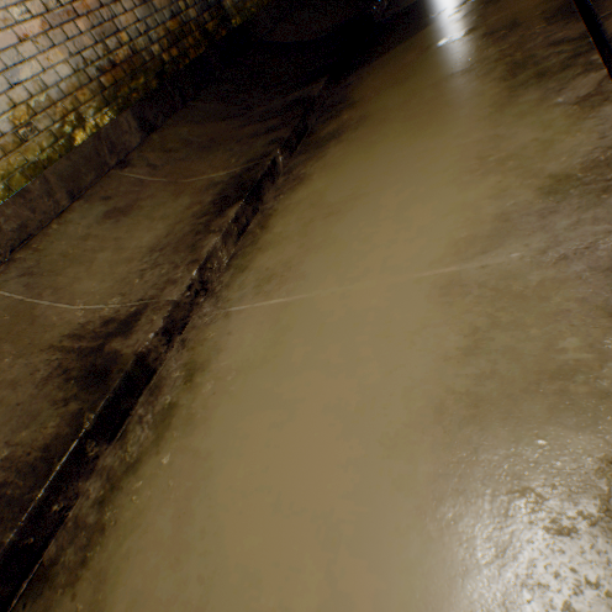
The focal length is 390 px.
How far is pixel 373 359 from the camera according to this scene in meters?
1.09

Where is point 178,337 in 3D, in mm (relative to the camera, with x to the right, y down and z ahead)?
(-554, 141, 1706)

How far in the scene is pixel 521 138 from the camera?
5.05 ft

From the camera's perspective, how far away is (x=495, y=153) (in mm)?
1552

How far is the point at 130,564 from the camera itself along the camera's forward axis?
98 centimetres

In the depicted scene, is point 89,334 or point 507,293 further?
point 89,334

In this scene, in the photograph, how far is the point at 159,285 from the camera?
1879 mm

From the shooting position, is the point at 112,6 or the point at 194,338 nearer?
the point at 194,338

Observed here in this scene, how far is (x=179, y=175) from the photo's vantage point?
115 inches

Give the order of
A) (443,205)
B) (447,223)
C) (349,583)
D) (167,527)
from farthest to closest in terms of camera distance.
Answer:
1. (443,205)
2. (447,223)
3. (167,527)
4. (349,583)

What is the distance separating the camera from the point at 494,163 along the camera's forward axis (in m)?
1.51

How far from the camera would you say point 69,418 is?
1393 millimetres

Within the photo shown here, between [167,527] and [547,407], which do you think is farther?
[167,527]

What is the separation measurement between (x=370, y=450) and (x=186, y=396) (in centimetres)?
75

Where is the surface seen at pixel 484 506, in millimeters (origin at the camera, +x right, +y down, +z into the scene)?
(327, 370, 703)

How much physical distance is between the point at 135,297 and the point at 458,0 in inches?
150

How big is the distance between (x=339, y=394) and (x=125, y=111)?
329 centimetres

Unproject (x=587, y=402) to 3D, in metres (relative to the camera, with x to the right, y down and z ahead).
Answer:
(0.54, 0.19, 0.75)

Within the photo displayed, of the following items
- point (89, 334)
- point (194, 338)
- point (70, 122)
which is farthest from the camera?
point (70, 122)

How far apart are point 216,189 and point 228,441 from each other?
185cm

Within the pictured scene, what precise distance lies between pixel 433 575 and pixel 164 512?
28.7 inches

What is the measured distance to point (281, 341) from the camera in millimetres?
1347

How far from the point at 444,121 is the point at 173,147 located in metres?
2.19
